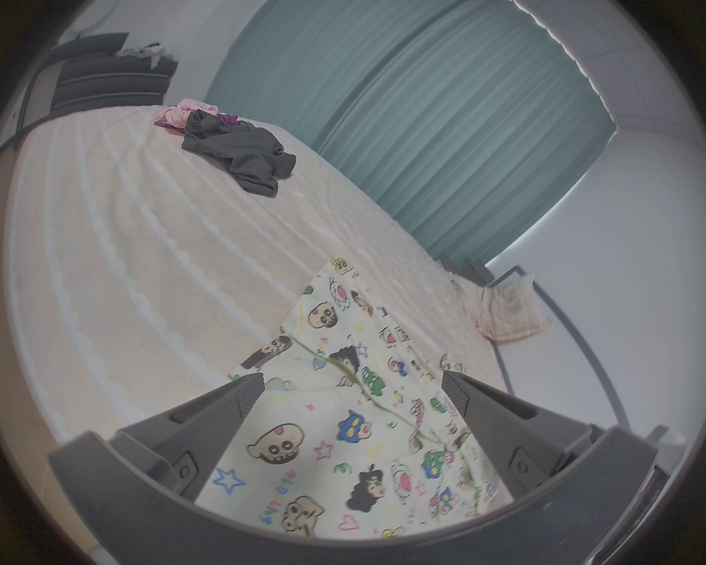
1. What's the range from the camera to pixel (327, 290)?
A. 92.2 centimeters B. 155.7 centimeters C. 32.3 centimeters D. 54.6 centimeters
C.
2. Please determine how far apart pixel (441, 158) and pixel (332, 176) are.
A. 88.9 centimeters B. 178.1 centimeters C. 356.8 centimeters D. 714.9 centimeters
A.
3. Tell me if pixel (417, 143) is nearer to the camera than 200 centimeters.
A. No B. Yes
B.
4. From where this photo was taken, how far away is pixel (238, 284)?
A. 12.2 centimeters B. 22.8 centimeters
B.
